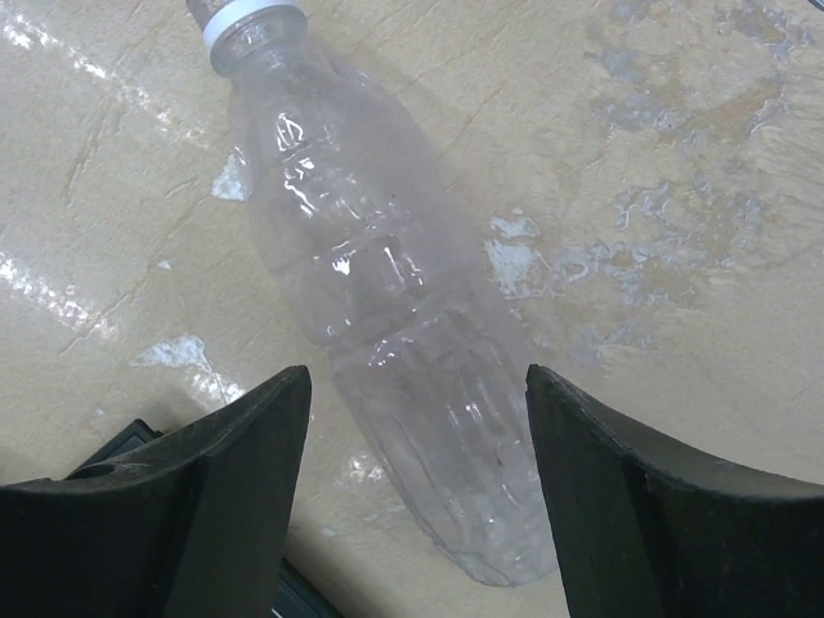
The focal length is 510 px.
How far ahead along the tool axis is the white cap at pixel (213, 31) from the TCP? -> 7.1 centimeters
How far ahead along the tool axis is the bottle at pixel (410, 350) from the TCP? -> 2.5 centimeters
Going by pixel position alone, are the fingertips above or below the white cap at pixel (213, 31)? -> Below
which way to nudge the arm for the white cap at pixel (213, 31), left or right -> Left
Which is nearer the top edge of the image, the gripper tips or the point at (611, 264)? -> The point at (611, 264)
